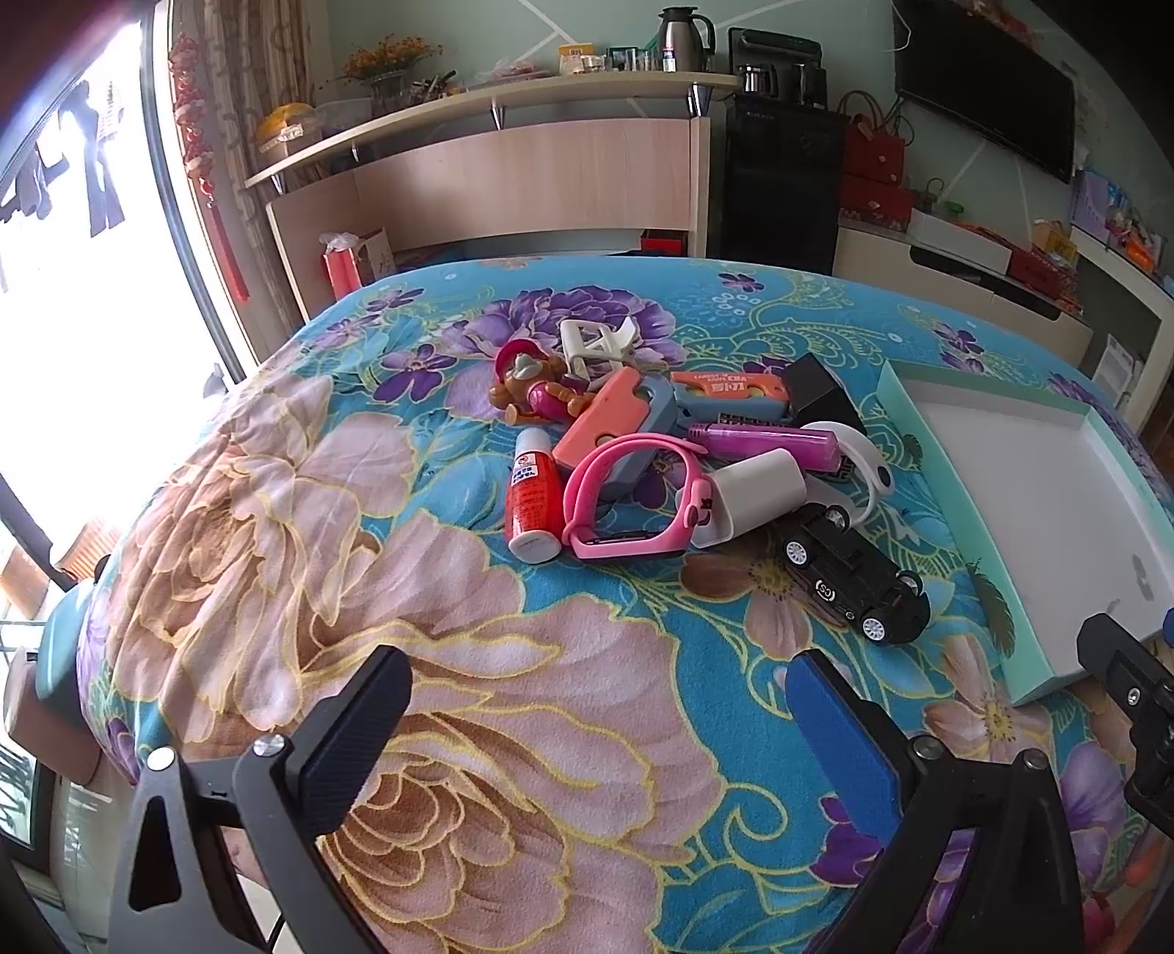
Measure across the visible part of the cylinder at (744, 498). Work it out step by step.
Actual size ≈ 2.7 cm
Edge pixels: (732, 463), (754, 528)
Size in pixels = √((754 - 732)² + (528 - 463)²) = 69 px
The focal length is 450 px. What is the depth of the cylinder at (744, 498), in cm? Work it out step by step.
Distance = focal length · actual size / size in pixels = 450 · 2.7 / 69 = 17.6 cm
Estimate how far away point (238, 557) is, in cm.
20.2
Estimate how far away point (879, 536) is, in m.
0.19
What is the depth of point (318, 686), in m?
0.16
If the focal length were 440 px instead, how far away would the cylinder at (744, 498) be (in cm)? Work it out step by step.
Distance = focal length · actual size / size in pixels = 440 · 2.7 / 69 = 17.2 cm
